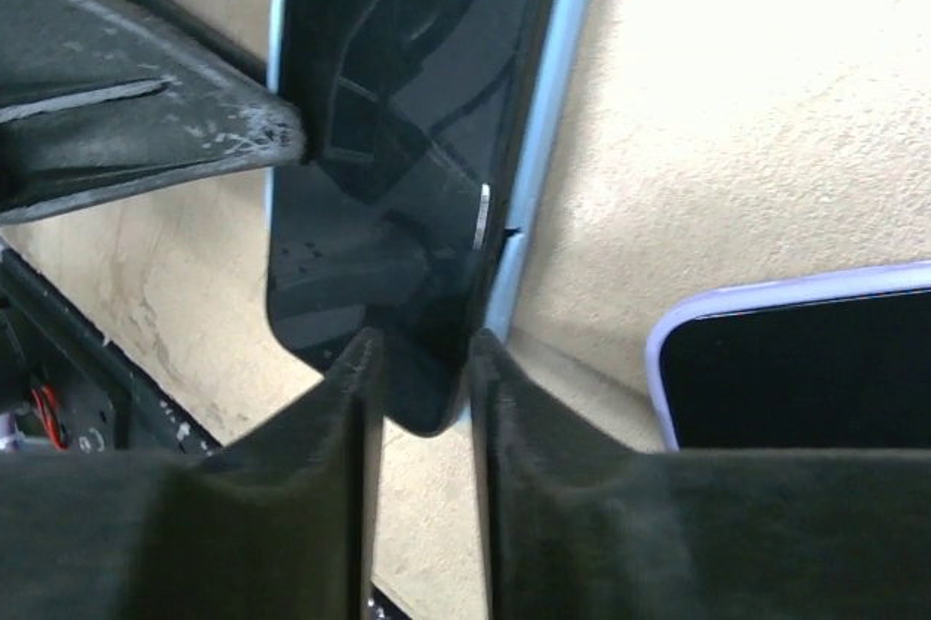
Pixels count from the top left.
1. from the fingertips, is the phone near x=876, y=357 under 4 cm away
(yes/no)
No.
